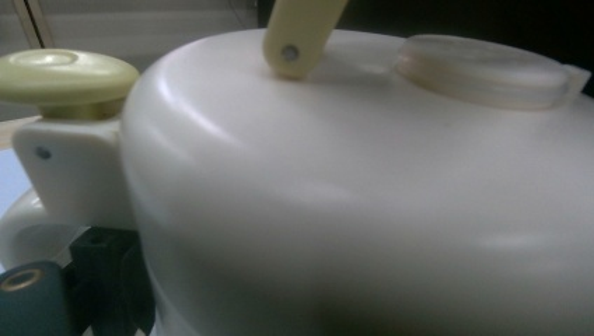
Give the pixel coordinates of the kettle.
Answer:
(364,210)

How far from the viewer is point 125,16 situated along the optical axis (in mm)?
1133

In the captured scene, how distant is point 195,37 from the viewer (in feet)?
4.18

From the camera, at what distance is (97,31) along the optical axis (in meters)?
1.11

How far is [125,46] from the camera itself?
1.18 metres

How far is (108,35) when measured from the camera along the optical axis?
3.714 ft
